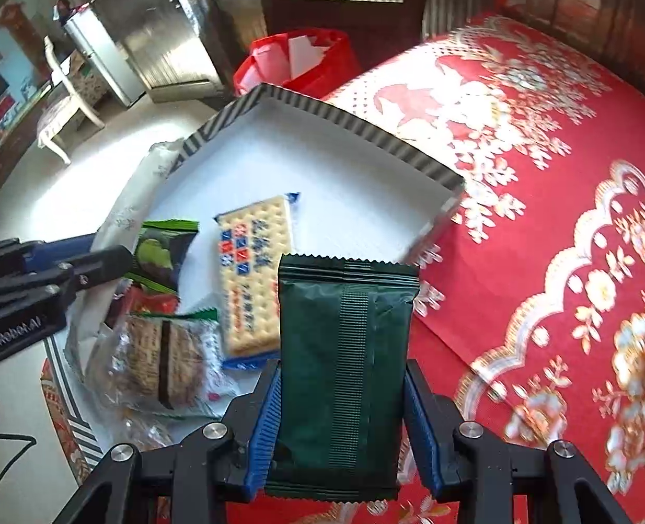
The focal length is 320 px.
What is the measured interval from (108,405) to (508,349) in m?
0.267

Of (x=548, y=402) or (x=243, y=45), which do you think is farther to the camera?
(x=243, y=45)

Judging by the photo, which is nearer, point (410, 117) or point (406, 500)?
point (406, 500)

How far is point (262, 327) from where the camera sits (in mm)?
189

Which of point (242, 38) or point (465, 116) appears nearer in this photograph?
point (465, 116)

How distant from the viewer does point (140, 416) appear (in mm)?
169

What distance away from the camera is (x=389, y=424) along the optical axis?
0.097m

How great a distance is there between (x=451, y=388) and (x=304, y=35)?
26.96 inches

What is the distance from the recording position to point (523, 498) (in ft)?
0.423

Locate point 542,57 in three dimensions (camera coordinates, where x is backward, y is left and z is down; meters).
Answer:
(-0.297, -0.294, -0.290)

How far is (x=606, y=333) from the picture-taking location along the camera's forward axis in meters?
0.158

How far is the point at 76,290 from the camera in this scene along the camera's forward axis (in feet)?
0.419

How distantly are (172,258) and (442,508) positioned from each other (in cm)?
25.5

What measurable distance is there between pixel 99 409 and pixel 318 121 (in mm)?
312

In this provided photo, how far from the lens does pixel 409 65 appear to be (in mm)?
316

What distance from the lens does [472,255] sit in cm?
20.6

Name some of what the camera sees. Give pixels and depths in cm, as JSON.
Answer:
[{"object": "dark green packet", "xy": [344, 371], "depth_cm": 10.5}, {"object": "red tablecloth", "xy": [569, 240], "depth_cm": 19.3}, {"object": "cracker pack", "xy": [253, 277], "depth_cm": 20.6}]

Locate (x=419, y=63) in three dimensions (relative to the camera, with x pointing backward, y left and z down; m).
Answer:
(-0.316, -0.110, -0.237)
